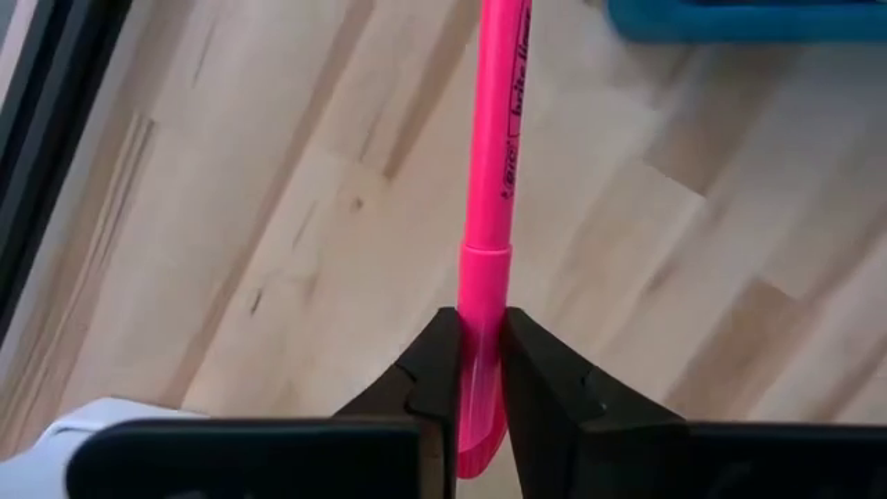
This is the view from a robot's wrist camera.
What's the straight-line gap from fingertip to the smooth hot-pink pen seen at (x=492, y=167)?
0.041m

